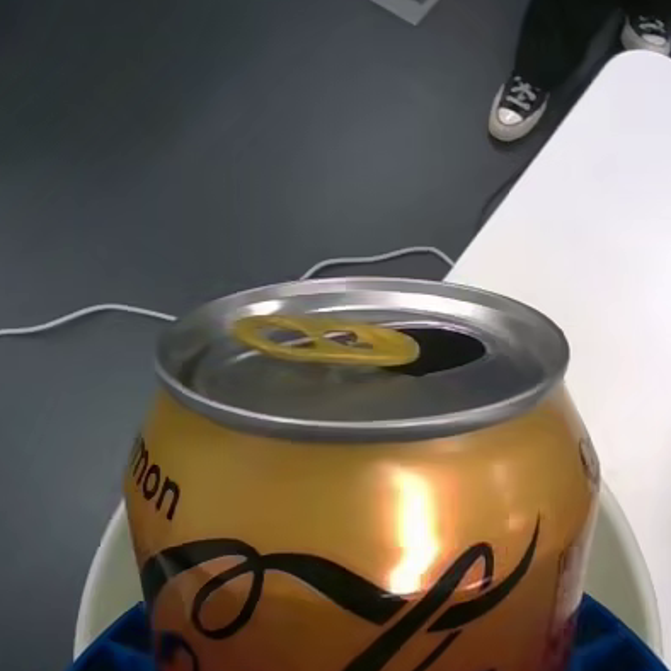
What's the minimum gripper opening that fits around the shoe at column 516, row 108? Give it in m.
about 0.105 m
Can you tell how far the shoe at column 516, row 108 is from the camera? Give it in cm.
about 142.6 cm
